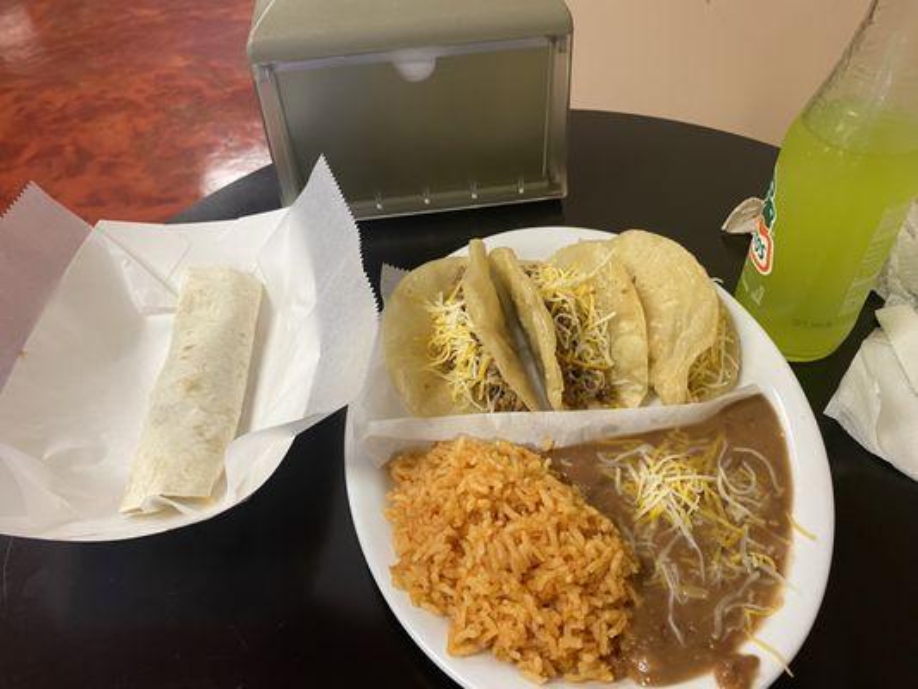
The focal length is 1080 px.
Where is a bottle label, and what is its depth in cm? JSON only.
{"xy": [765, 235], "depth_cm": 52.8}
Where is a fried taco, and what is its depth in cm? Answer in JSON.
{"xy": [453, 341], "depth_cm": 53.1}
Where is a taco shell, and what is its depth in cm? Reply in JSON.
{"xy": [670, 307], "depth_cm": 54.2}
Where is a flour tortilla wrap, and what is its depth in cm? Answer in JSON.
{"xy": [197, 391], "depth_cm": 52.6}
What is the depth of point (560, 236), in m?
0.58
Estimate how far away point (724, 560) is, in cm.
45.1
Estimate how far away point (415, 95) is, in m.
0.59
